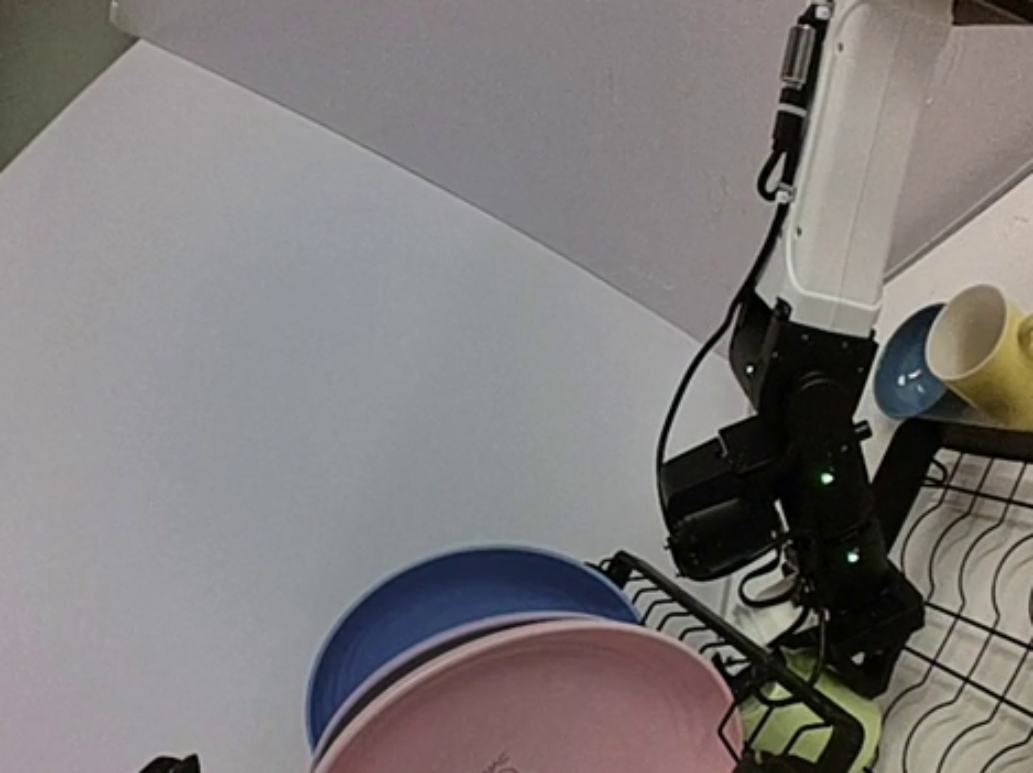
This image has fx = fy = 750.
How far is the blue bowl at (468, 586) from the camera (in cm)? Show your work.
Physical span ≈ 15.7 cm
Edge pixels: (310, 677), (587, 568)
Span in the image = √((587 − 310)² + (677 − 568)²) = 298 px
Depth = focal length × physical span ÷ span in the image = 750 × 15.7 ÷ 298 = 39.5 cm
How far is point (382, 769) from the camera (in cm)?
26.5
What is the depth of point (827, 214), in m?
0.314
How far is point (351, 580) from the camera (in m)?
0.645
